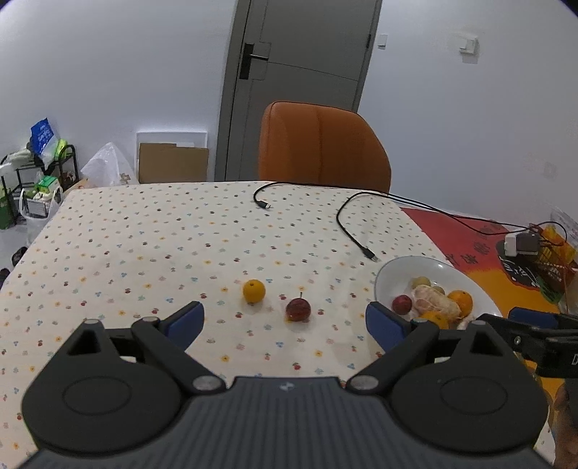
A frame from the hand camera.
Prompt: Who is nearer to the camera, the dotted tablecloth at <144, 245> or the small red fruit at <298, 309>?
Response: The nearer one is the small red fruit.

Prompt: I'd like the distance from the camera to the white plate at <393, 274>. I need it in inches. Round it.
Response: I'd say 13in.

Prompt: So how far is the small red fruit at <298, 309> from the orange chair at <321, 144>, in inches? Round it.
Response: The distance is about 22in.

